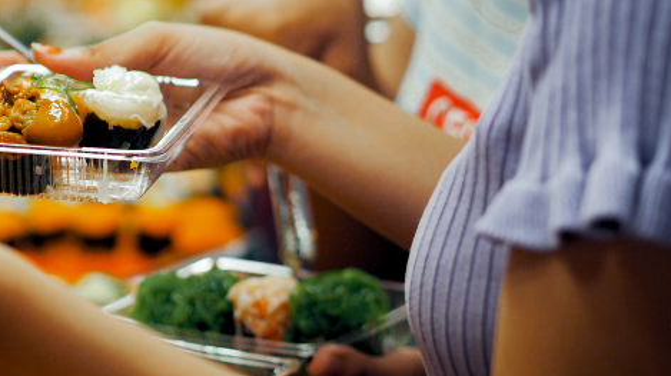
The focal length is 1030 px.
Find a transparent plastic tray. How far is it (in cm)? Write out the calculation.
Location: (304, 352)
Edges: (106, 306), (409, 329)
Apparent size = sqrt((409 - 106)^2 + (329 - 306)^2) = 304 px
Actual size: about 16.4 cm
Distance from the camera = focal length * actual size / apparent size = 1030 * 16.4 / 304 = 55.6 cm
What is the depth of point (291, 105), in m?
0.502
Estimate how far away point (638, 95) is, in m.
0.294
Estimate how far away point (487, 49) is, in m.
0.646
